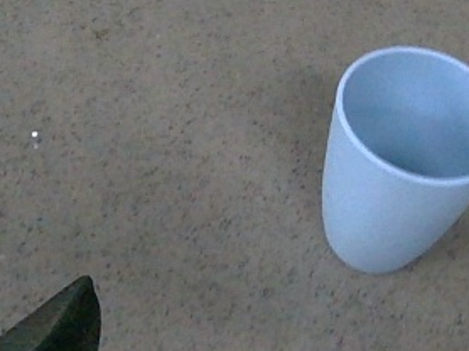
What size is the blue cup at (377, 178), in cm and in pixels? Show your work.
Physical span ≈ 11.2 cm
Opposite edges: (329, 244), (463, 64)
Span in the image = √((463 − 329)² + (244 − 64)²) = 224 px
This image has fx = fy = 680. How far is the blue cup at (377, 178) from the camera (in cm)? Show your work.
Distance = focal length × physical span / span in the image = 680 × 11.2 / 224 = 34.0 cm
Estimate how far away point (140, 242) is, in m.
0.34
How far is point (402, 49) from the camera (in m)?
0.31
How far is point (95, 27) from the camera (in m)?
0.43
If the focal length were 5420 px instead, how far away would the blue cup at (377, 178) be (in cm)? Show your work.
Distance = focal length × physical span / span in the image = 5420 × 11.2 / 224 = 271.0 cm
